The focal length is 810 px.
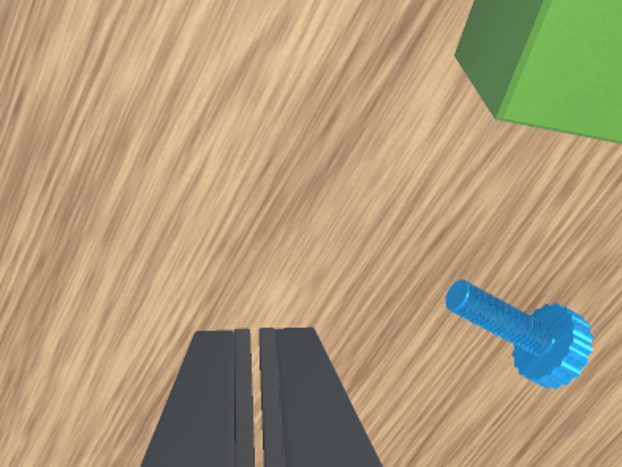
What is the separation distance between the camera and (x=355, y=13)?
15.7 centimetres

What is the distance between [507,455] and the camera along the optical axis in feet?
0.761

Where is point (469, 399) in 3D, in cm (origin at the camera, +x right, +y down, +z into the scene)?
(4.1, 4.3, 21.9)

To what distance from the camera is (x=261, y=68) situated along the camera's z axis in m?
0.162

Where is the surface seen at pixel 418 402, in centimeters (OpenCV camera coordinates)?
(2.8, 4.4, 21.8)

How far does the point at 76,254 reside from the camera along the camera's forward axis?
183mm

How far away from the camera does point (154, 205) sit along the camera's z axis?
0.582 ft

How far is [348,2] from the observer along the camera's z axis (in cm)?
15.6

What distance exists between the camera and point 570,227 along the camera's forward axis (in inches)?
7.48

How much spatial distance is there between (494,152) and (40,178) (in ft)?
0.323

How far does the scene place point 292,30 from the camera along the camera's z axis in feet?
0.518
